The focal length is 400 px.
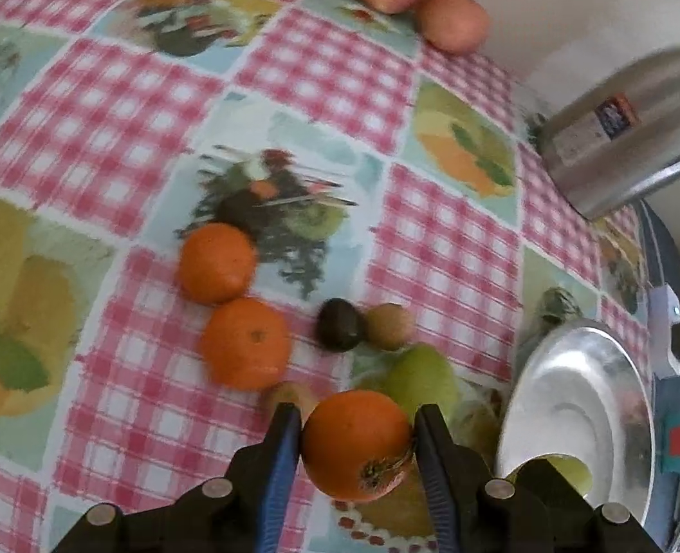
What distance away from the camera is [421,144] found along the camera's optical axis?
278 millimetres

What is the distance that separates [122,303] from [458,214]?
221 mm

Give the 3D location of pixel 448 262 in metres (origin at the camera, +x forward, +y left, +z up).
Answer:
(0.251, -0.070, 0.009)

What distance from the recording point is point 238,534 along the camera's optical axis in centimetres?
6.2

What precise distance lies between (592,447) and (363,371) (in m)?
0.232

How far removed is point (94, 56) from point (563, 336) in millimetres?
364

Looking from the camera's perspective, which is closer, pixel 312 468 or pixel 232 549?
pixel 232 549

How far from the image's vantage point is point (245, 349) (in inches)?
5.95

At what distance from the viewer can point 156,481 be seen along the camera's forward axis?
0.143 m

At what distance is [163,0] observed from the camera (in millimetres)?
228

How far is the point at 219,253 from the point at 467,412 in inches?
6.64

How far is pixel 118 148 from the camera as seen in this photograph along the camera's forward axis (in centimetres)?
18.6

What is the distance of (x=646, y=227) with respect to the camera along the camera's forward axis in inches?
17.61

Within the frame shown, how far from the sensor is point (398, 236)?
24.1 centimetres

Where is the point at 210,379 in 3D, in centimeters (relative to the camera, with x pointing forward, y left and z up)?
(17.0, 6.0, -4.6)

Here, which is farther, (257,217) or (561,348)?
(561,348)

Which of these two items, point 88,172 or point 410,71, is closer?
point 88,172
